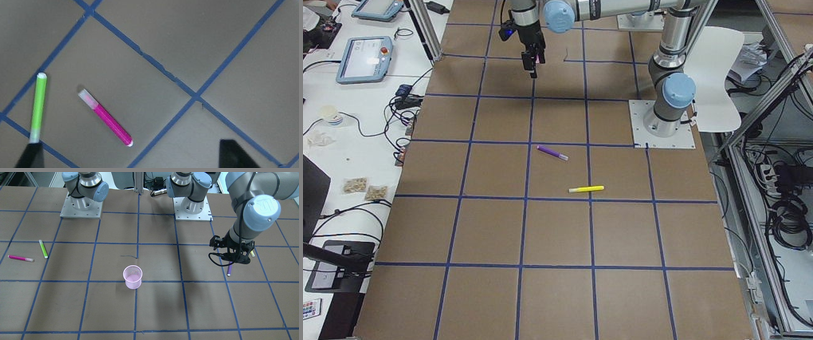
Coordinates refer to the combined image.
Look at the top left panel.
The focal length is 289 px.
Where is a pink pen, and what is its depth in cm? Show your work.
Position in the image: (105, 117)
Endpoints: (81, 90), (132, 145)
Apparent size = sqrt((132 - 81)^2 + (145 - 90)^2) = 75 px
Real size: about 13.8 cm
Distance = focal length * real size / apparent size = 289 * 13.8 / 75 = 53.2 cm
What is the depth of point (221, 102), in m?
0.511
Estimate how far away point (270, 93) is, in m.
0.511
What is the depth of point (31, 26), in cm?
47.1
